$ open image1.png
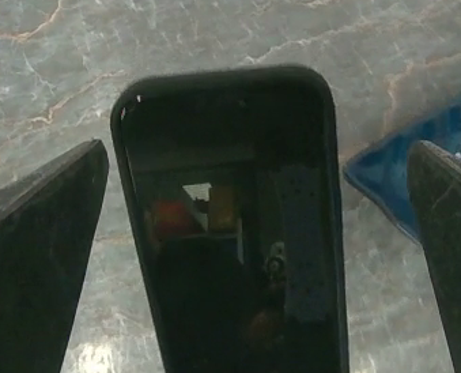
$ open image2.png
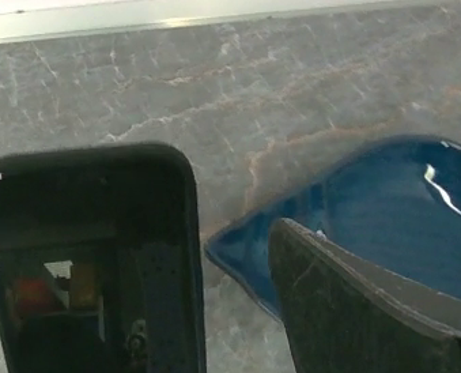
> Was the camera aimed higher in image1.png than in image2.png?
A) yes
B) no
B)
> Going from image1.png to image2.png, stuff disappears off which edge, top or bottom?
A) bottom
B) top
A)
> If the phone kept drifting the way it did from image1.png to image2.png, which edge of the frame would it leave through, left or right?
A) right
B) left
B)
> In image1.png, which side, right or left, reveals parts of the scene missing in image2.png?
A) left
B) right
A)
